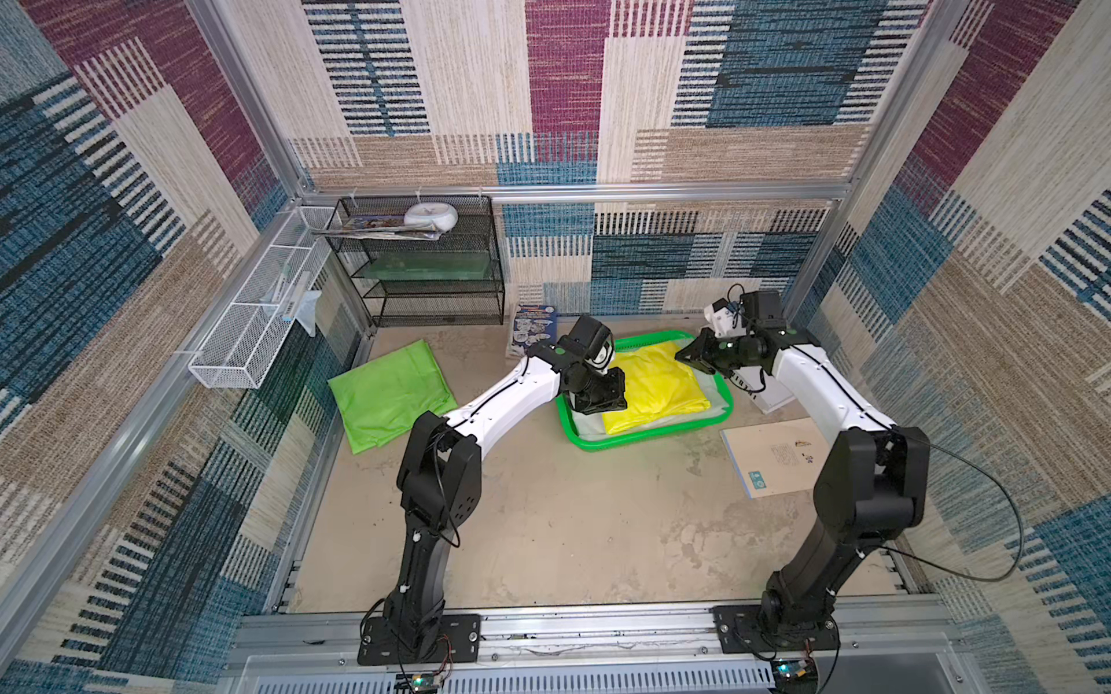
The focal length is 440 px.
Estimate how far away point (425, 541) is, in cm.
56.2
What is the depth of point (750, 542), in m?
0.85
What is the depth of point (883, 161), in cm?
89.4
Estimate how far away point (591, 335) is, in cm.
72.0
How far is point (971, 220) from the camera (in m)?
0.70
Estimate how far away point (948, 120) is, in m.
0.74
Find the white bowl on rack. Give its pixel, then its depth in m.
(442, 216), 0.901 m
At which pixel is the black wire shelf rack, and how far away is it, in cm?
(427, 260), 108.4 cm
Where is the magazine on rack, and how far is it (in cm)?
(367, 226), 93.9 cm
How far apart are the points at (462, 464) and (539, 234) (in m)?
0.71
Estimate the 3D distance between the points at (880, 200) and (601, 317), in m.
0.68
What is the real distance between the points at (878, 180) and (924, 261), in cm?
22.1
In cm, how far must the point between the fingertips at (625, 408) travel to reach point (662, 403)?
9.9
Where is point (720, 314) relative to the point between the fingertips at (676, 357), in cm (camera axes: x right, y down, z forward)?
7.1, -8.1, -5.5
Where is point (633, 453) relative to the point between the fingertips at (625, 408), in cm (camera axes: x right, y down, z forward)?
3.0, 10.9, 9.0
